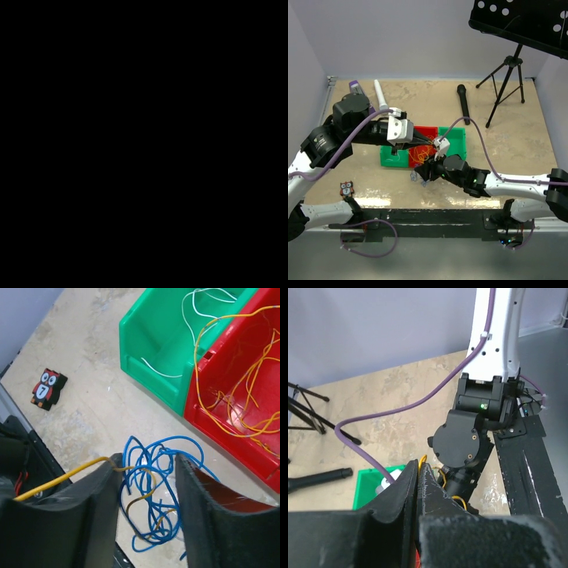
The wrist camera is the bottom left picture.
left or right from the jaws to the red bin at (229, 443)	Right
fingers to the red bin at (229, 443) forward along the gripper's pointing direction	2 in
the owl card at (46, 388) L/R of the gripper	Left
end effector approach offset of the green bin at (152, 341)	8 in
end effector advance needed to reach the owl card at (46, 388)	9 in
